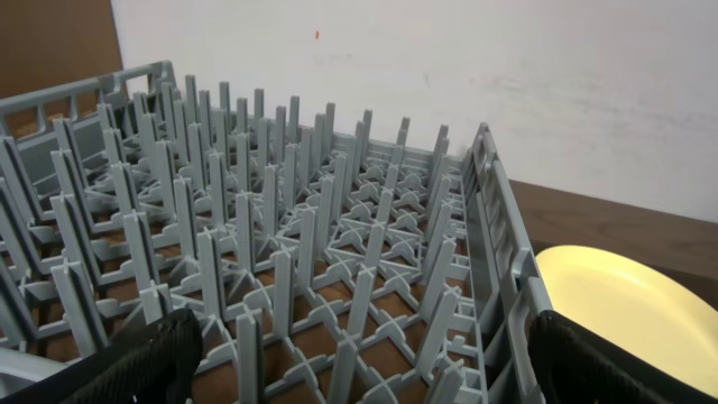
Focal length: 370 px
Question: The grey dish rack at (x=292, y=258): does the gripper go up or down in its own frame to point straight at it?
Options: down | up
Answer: down

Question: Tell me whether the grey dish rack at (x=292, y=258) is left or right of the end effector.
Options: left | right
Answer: left

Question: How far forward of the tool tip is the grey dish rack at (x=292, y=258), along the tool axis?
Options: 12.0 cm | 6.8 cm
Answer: 12.0 cm

